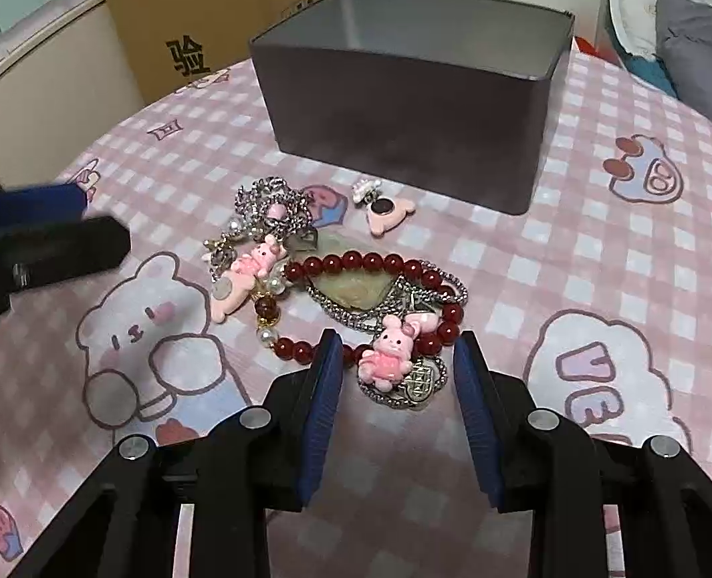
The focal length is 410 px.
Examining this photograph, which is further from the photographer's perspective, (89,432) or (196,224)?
(196,224)

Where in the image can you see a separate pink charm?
[388, 209]

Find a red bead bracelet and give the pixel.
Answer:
[371, 262]

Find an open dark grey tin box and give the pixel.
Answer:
(418,105)

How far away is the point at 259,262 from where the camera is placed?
0.564ft

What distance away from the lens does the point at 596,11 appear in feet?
3.041

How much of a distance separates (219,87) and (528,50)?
0.795 feet

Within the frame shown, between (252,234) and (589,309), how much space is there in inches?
5.79

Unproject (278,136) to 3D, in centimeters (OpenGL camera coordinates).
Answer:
(-4.3, 8.2, -21.2)

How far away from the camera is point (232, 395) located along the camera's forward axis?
0.143 meters

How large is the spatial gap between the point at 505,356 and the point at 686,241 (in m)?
0.109

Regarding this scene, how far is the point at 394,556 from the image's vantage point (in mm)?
105

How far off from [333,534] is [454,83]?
0.158 metres

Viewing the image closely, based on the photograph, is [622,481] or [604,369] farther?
[604,369]

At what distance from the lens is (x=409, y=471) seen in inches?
4.71

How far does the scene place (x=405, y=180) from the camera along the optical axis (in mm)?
189

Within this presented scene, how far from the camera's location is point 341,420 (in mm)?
133

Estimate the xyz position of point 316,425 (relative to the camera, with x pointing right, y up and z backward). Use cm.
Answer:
(-0.9, -3.2, -9.2)

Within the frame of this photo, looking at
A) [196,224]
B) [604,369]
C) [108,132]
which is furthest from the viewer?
[108,132]

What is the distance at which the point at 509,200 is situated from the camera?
0.165 meters
